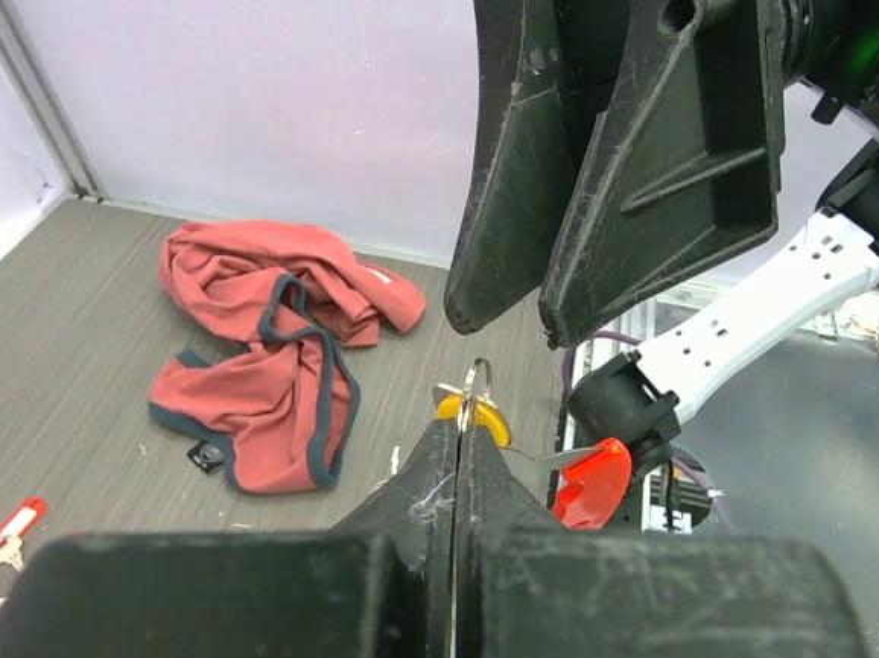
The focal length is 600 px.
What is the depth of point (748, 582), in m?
0.03
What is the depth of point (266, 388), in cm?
58.1
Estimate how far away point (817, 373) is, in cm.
67.4
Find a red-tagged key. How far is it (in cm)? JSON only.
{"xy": [31, 509], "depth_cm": 52.8}
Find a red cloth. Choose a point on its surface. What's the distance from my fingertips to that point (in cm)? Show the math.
Where the fingertips would meet: at (453, 435), depth ≈ 14.9 cm
Red cloth: at (285, 289), depth ≈ 62.0 cm
Forward = object depth - fingertip depth = 62.0 - 14.9 = 47.1 cm
Right of the fingertips ≈ -18.2 cm
Down from the fingertips ≈ -9.8 cm
Straight-line distance = √(forward² + right² + down²) = √(47.1² + (-18.2)² + (-9.8)²) = 51.4 cm
